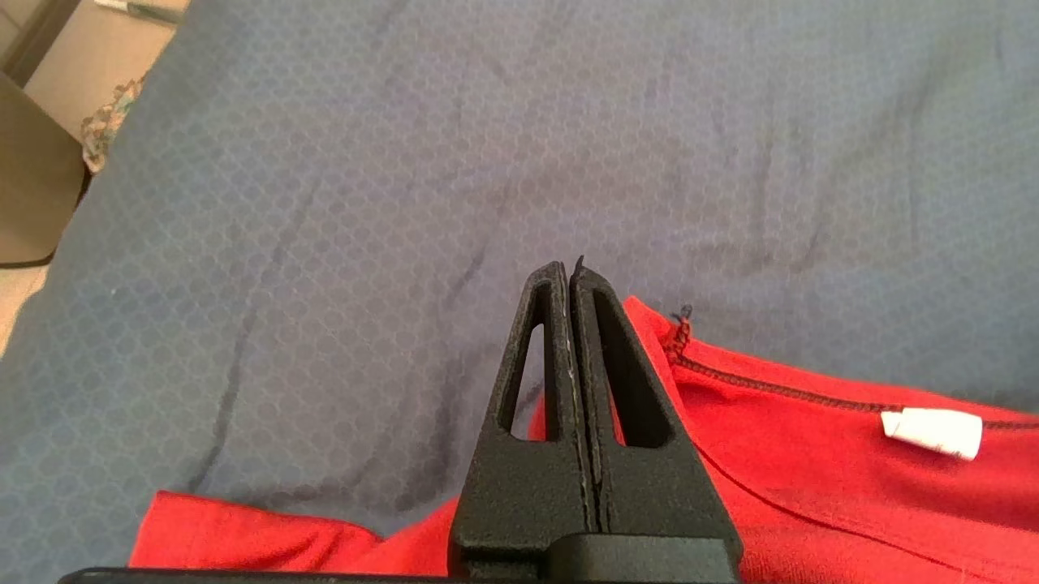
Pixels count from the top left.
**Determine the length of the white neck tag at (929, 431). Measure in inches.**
1.3

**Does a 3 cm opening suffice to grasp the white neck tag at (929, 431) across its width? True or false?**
True.

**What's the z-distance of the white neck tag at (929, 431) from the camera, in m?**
0.169

